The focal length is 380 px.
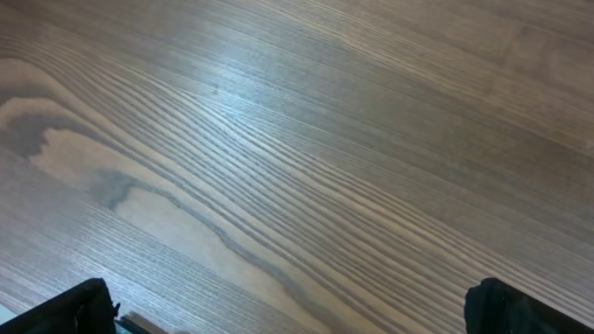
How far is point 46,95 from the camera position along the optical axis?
0.45 meters

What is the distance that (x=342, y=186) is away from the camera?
38.4cm

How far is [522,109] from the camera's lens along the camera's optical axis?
377 mm

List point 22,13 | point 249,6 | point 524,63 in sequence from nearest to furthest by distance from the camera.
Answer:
point 524,63 < point 249,6 < point 22,13

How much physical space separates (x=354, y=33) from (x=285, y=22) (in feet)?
0.26

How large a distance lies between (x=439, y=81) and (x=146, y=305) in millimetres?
380

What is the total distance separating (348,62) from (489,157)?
173 millimetres

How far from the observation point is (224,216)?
1.290 ft

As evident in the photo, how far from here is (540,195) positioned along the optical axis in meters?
0.36

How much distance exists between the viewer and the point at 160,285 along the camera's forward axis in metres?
0.39

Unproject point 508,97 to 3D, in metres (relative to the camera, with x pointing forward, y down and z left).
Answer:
(0.380, -0.070, -0.214)

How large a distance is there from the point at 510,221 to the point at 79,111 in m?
0.48

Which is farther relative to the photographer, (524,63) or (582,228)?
(524,63)

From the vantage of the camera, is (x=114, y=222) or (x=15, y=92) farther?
(x=15, y=92)

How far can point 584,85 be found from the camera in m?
0.37

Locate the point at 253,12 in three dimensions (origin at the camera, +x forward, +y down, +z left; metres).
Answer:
(0.432, -0.177, 0.049)

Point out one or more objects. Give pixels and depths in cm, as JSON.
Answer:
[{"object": "table", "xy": [295, 130], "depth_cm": 40.1}]

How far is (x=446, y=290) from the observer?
355 millimetres
